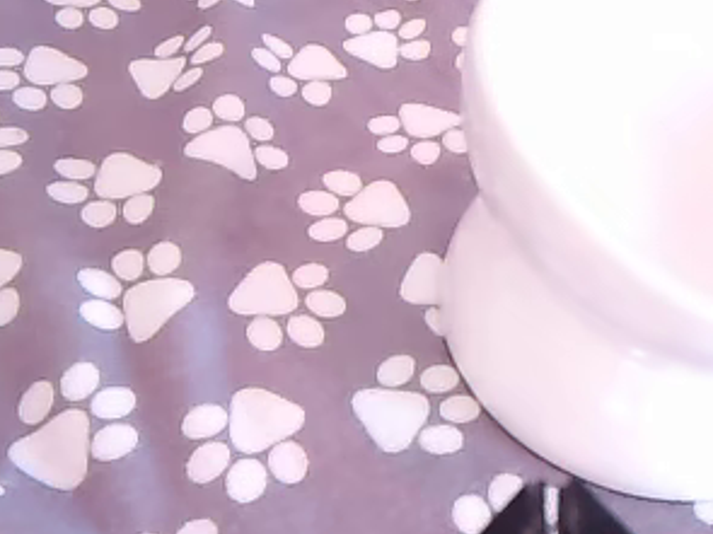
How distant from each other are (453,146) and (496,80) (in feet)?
0.390

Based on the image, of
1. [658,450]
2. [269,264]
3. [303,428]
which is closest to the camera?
[658,450]

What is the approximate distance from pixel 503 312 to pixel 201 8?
183mm

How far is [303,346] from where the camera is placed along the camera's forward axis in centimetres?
29.9

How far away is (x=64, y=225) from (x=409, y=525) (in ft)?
0.440

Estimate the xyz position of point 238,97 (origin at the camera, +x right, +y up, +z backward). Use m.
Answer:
(-0.038, 0.055, -0.363)

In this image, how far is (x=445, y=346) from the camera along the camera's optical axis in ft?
0.986

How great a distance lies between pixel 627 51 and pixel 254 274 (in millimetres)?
121

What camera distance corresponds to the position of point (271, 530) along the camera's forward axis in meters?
0.264

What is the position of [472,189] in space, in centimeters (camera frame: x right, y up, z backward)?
(3.6, 2.4, -34.3)

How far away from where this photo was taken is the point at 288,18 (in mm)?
392

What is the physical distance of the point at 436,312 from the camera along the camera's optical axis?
308 millimetres

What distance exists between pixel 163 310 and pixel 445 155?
105 mm

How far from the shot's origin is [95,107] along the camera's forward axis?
35.9 cm

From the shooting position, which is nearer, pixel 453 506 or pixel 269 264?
pixel 453 506

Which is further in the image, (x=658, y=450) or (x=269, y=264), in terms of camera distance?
(x=269, y=264)

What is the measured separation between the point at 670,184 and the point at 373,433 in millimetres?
105

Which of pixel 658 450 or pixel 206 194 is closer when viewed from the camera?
pixel 658 450

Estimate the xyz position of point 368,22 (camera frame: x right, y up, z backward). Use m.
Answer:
(0.005, 0.088, -0.397)

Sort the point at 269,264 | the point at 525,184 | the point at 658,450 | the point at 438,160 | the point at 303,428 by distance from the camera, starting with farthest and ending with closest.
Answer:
the point at 438,160 → the point at 269,264 → the point at 303,428 → the point at 658,450 → the point at 525,184

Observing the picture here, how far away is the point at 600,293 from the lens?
0.738 feet

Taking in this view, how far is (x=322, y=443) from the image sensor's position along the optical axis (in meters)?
0.280

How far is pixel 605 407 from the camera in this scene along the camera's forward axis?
0.256 meters
